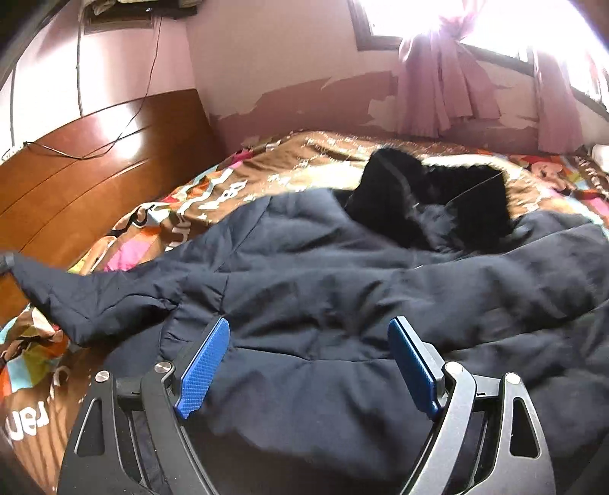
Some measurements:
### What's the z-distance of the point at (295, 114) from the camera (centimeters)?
It's roughly 97.3 cm from the lens.

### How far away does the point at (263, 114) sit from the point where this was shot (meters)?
1.010 m.

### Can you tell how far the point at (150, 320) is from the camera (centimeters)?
17.1 cm.

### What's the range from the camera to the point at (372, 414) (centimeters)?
That's 10.3 cm.

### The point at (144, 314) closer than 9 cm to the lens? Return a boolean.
False

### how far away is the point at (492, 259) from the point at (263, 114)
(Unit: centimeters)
Looks like 118.1 cm.

